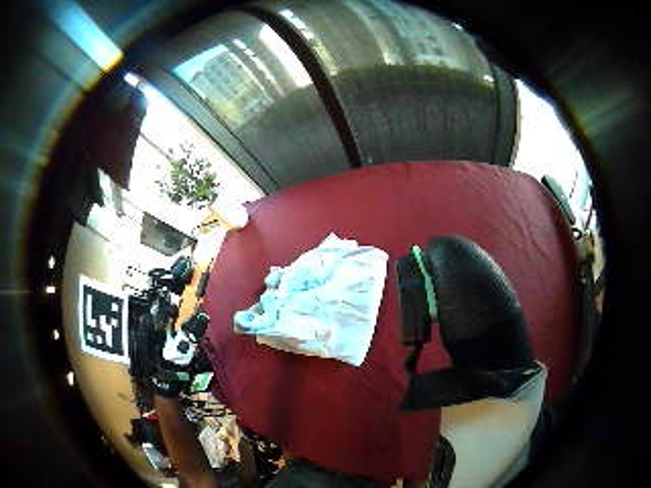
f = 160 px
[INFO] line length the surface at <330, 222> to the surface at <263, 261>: 207 mm
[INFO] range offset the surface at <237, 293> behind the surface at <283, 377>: 154 mm
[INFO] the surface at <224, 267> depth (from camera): 477 mm
